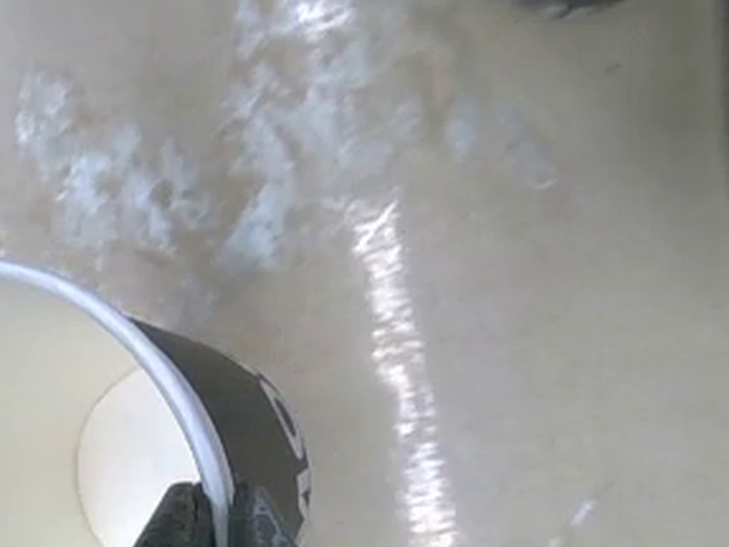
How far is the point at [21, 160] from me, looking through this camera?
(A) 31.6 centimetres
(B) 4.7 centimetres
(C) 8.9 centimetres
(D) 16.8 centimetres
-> (A)
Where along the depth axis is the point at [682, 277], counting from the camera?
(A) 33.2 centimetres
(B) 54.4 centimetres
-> (A)
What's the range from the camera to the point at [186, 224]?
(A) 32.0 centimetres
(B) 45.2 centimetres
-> (A)
